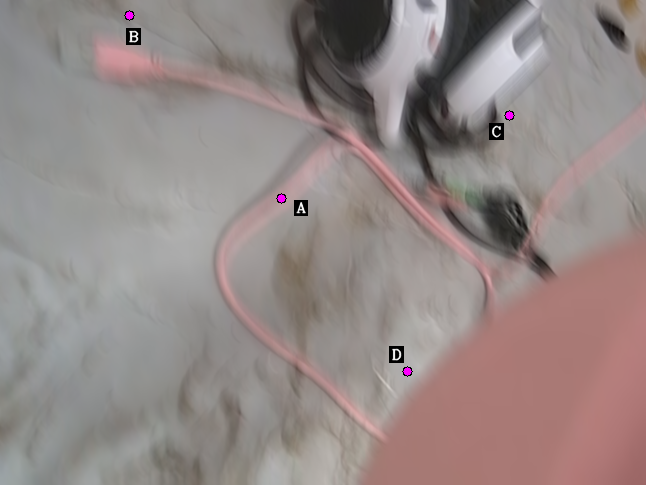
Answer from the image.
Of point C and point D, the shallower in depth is point D.
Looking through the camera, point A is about 14.7 in away.
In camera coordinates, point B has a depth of 14.9 in.
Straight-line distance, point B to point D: 9.5 in.
